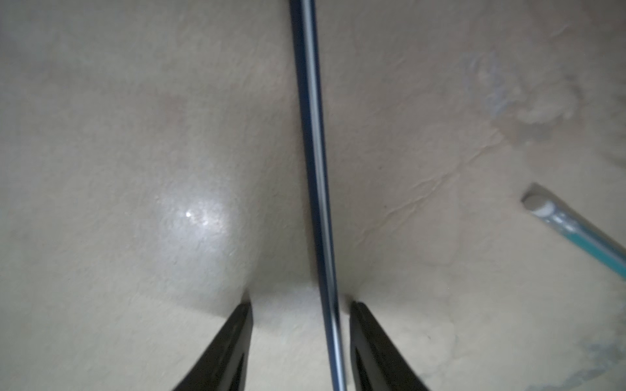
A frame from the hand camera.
(1) Report the depth value at the dark pencil located at (315, 168). Use inches. Reply in plain English.
Solution: In this image, the depth of the dark pencil located at (315, 168) is roughly 3 in.
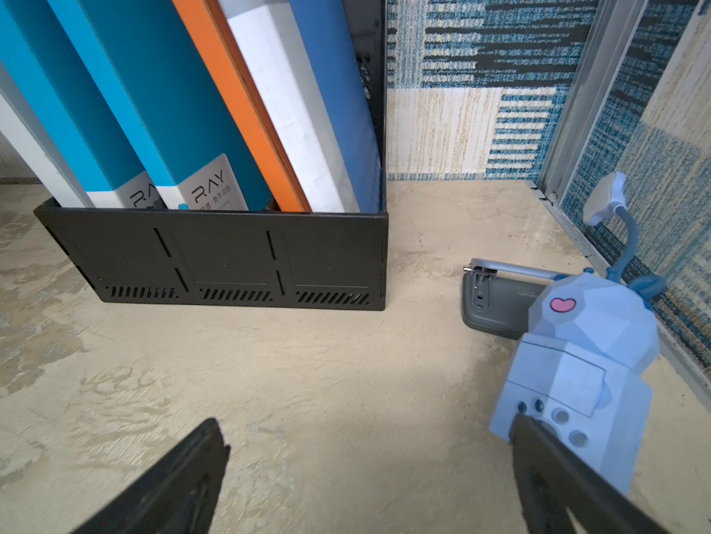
(2) Report the depth value at the pale blue toy located at (591, 351). Use inches. Reply in plain English.
Solution: In this image, the depth of the pale blue toy located at (591, 351) is roughly 6 in.
